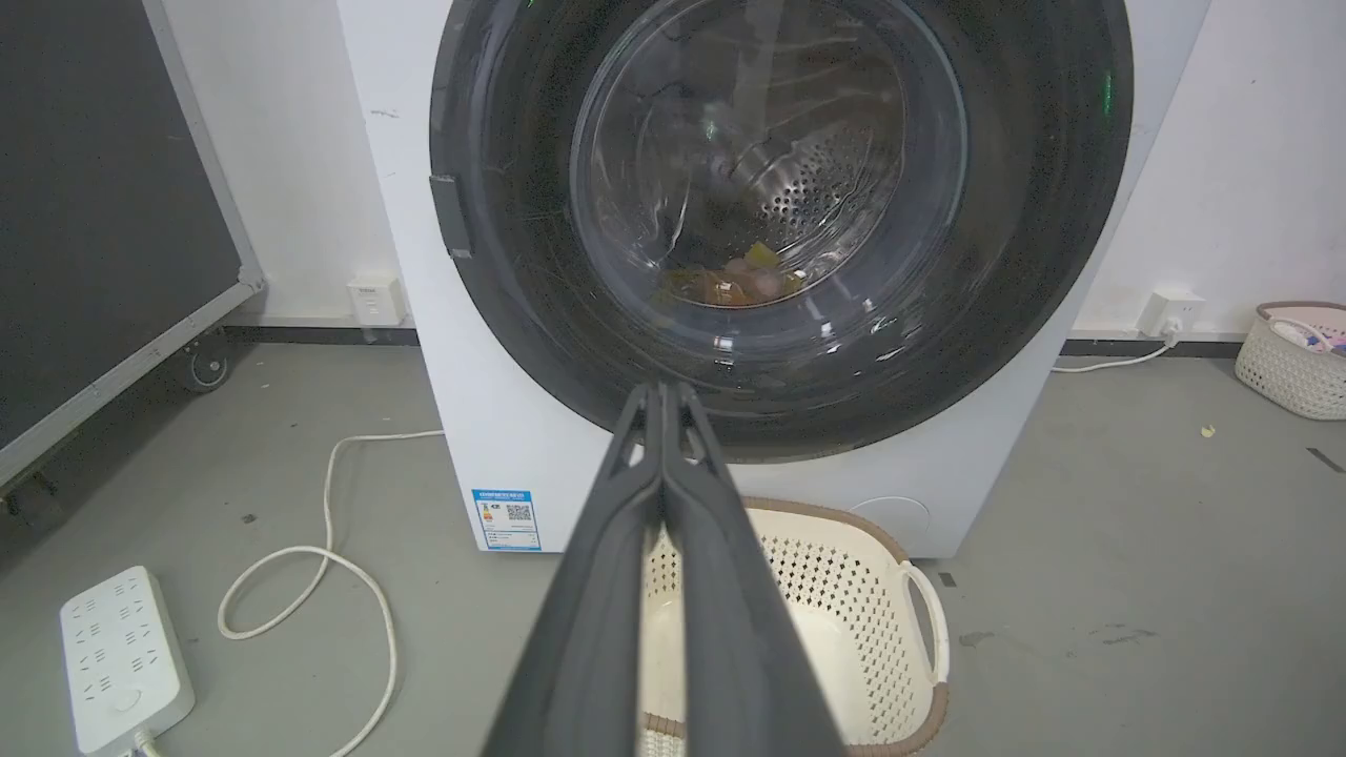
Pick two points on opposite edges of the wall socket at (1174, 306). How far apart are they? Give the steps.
Physical size ≈ 10.9 cm
Endpoints: (1159, 337), (1183, 289)
Size in pixels = √((1183 - 1159)² + (337 - 289)²) = 54 px
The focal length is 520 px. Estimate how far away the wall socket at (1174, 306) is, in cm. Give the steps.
Depth = focal length × physical size / size in pixels = 520 × 10.9 / 54 = 105.0 cm
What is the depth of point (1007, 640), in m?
0.599
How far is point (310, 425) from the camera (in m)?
0.920
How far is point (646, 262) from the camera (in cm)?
47.8
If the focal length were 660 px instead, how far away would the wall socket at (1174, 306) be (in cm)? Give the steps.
Depth = focal length × physical size / size in pixels = 660 × 10.9 / 54 = 133.2 cm
